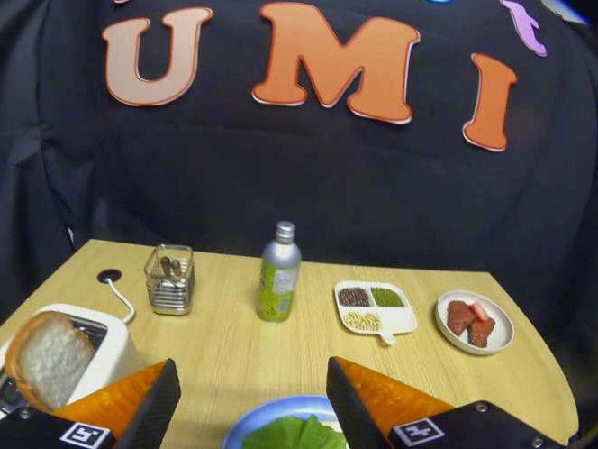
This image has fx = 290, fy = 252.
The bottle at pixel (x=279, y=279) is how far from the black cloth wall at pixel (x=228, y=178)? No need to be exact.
37 cm
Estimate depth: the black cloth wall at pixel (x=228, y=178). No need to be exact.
71 cm
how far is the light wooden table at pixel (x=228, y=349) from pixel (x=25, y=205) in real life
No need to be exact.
77 cm
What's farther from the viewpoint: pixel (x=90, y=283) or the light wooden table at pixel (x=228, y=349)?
pixel (x=90, y=283)
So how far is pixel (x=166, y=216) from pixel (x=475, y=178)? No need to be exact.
86 cm
